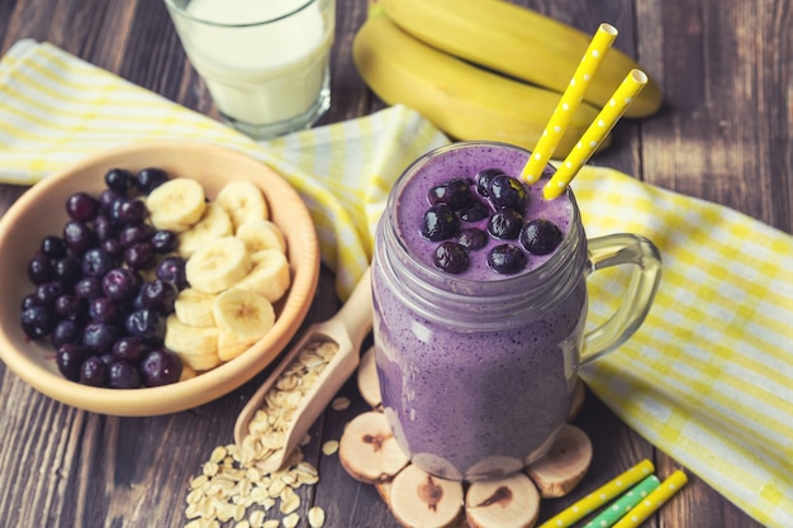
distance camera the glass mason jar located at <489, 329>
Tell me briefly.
The glass mason jar located at <489, 329> sits about 22.3 inches away.
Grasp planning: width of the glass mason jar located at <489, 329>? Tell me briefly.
Just about 3.7 inches.
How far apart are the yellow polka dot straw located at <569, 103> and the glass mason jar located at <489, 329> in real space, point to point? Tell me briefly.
The distance is about 3.6 inches.
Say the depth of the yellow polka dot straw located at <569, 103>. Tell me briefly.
I'd say 21.3 inches.
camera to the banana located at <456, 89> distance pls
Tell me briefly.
That's 29.6 inches.
